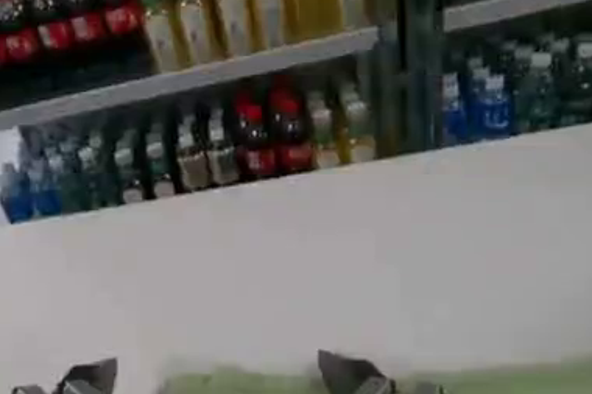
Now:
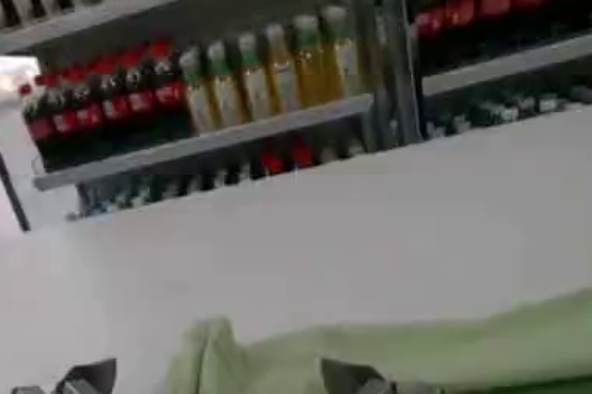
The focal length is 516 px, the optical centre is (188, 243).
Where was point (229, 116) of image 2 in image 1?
[199, 49]
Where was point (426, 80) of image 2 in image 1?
[448, 12]
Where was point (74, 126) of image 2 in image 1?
[1, 58]
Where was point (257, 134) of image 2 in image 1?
[234, 75]
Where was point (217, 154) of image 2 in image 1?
[183, 97]
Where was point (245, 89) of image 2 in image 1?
[219, 16]
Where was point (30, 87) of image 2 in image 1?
out of view
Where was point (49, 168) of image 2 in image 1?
out of view
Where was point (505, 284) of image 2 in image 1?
out of view
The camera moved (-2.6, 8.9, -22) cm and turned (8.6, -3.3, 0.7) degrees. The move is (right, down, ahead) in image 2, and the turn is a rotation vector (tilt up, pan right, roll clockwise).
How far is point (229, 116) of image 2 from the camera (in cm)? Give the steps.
Same point in image 1: (199, 49)
Lens distortion: small
With the camera's turn undone = (199, 49) rotated by (-8.6, 3.3, -0.7) degrees = (226, 133)
Disparity in y = 133 - 116 = 17 px
Pixels from centre = 133 - 243 = -110 px
Depth = (focal length * move down - pixels from centre * move ahead) / disparity = (516 * 8.9 - (-110) * (-22)) / 17 = (4592.4 - 2420) / 17 = 2172.4 / 17 = 127.8 cm
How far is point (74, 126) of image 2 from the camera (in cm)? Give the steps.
Same point in image 1: (1, 58)
Lens distortion: small
With the camera's turn undone = (1, 58) rotated by (-8.6, 3.3, -0.7) degrees = (39, 146)
Disparity in x = 39 - 74 = -35 px
Pixels from centre = 39 - 188 = -149 px
Depth = (focal length * move right - pixels from centre * move ahead) / disparity = (516 * (-2.6) - (-149) * (-22)) / (-35) = (-1341.6 - 3278) / (-35) = -4619.6 / (-35) = 132.0 cm
